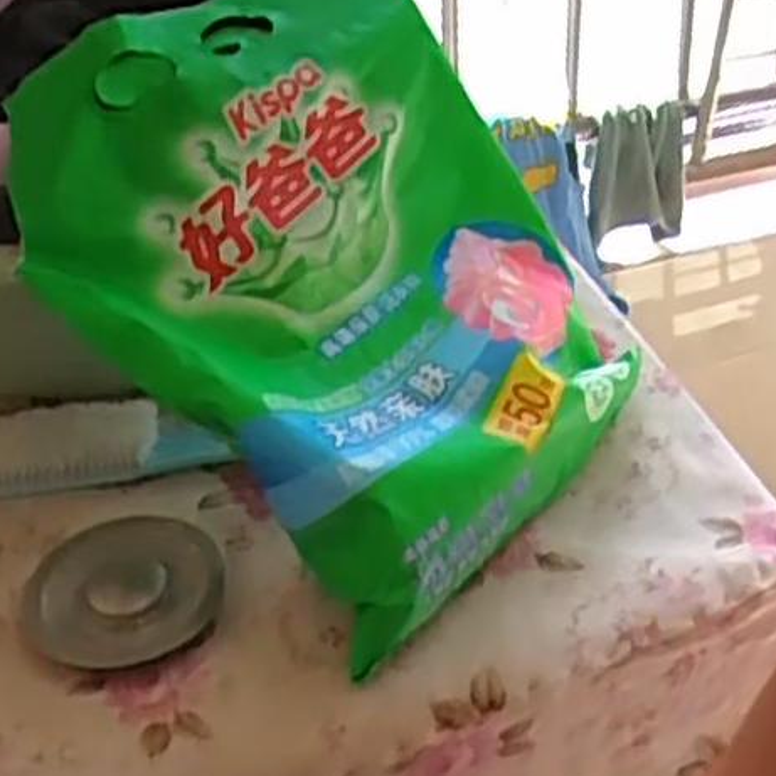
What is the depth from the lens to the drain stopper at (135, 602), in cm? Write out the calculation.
Edge pixels: (22, 594), (224, 592)
Real size across the view ≈ 8.9 cm
Apparent size = √((224 - 22)² + (594 - 592)²) = 202 px
Focal length ≈ 1230 px
Depth = focal length × real size / apparent size = 1230 × 8.9 / 202 = 54.2 cm
